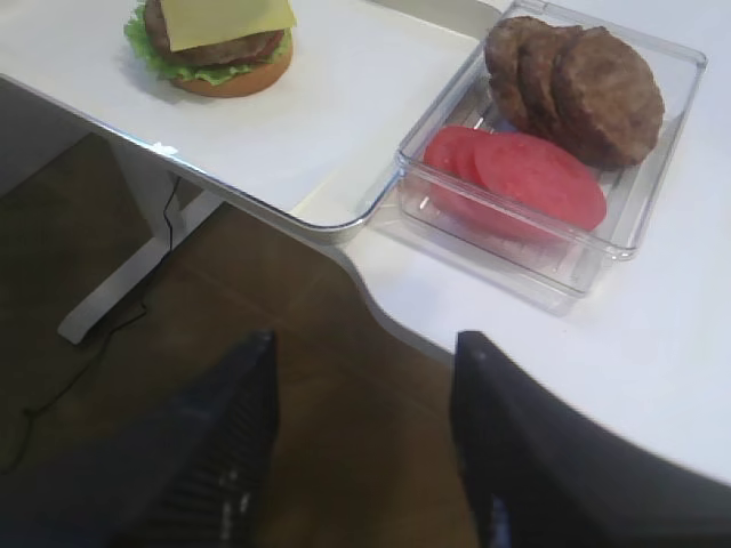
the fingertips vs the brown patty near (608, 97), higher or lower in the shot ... lower
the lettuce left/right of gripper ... left
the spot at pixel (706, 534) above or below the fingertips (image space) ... below
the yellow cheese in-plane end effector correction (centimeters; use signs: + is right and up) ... -11, 8
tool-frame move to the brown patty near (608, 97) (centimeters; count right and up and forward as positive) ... 15, 3, 26
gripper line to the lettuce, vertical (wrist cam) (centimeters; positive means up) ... 7
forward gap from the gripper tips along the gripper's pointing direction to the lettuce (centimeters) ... 31
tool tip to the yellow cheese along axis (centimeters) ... 29
